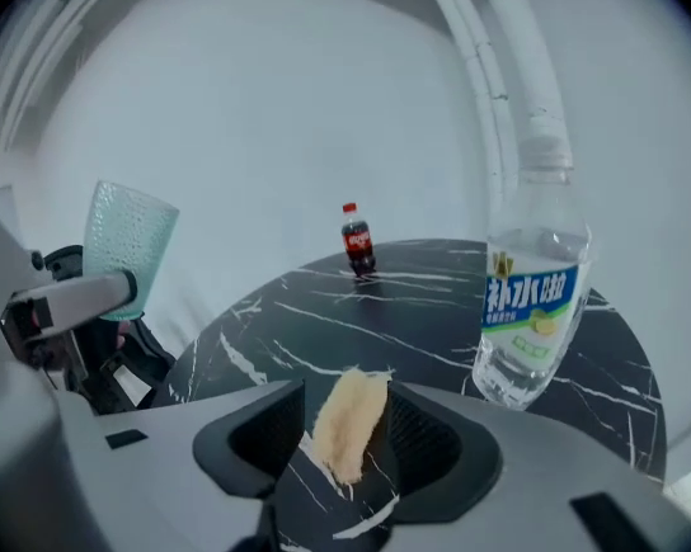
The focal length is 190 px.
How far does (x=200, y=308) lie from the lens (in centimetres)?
92.4

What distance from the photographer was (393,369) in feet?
0.64

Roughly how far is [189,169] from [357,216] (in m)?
0.83

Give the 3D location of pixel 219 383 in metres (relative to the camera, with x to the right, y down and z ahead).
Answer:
(-0.188, 0.158, 0.228)

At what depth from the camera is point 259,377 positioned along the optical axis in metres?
0.23

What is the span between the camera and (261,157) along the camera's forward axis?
66.6 centimetres

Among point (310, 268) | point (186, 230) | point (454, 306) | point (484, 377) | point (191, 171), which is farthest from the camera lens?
point (186, 230)

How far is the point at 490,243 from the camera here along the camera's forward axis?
10.2cm

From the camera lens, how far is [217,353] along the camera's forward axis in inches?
11.74

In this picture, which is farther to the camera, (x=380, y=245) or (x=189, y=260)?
(x=189, y=260)

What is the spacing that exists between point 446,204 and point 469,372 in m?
0.77

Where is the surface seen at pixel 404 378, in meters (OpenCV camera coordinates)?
(0.063, 0.109, 0.182)

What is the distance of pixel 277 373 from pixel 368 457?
0.519 feet

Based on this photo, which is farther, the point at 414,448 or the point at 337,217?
the point at 337,217

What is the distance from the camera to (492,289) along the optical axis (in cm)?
10.7

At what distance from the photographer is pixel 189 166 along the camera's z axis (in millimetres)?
646

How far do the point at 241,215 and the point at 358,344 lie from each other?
770 millimetres

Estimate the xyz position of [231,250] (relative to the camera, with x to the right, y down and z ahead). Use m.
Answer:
(-0.523, -0.122, 0.807)

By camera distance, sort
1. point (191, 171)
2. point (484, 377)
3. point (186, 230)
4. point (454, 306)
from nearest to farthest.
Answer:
point (484, 377) < point (454, 306) < point (191, 171) < point (186, 230)

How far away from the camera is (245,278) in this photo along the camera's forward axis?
0.86 metres

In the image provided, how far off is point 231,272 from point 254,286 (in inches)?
5.18

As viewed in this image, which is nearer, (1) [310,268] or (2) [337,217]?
(1) [310,268]

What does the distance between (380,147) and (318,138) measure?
0.24 meters
